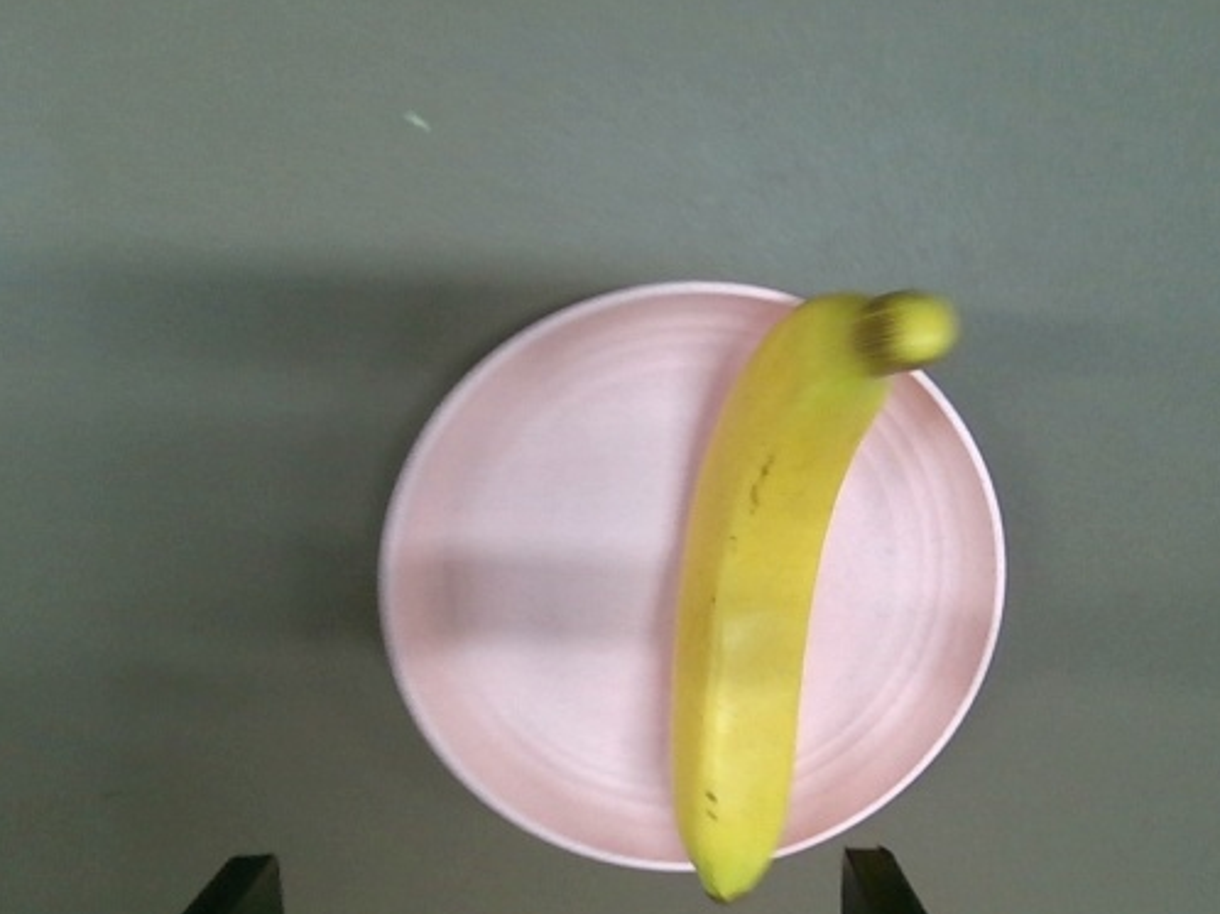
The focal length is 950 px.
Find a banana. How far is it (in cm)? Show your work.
Pixel: (807, 395)
Edge pixels: (678, 826), (864, 297)
Apparent span = sqrt((864 - 678)^2 + (826 - 297)^2) = 561 px
Actual span: about 18.4 cm
Distance = focal length * actual span / apparent span = 950 * 18.4 / 561 = 31.2 cm
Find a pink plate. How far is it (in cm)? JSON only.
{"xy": [535, 518], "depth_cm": 30.9}
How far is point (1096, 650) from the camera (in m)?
0.333
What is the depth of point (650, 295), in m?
0.288
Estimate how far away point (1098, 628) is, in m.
0.331
